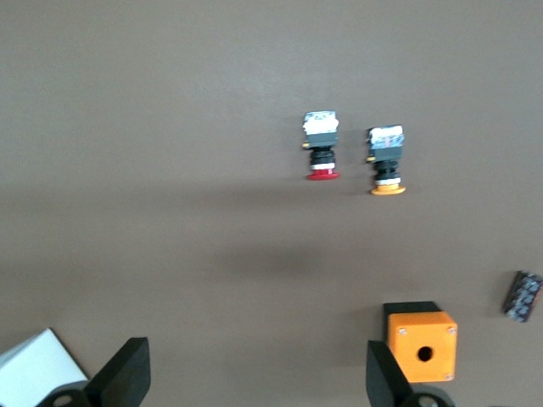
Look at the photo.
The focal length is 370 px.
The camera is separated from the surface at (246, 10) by 0.428 m.
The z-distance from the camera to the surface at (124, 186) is 0.470 m.
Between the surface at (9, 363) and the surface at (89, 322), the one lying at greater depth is the surface at (89, 322).
